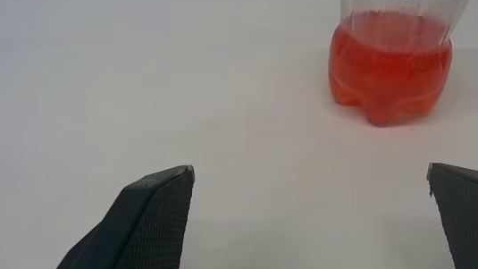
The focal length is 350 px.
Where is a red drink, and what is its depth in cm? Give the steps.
Pixel: (389, 57)
Endpoints: (329, 68), (448, 68)
Size in pixels = 448 − 329 = 119 px
Physical size ≈ 5.9 cm
Depth = focal length × physical size ÷ size in pixels = 350 × 5.9 ÷ 119 = 17.4 cm
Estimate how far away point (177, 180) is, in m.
0.090
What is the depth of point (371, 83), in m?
0.172
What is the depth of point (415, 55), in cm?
16.4
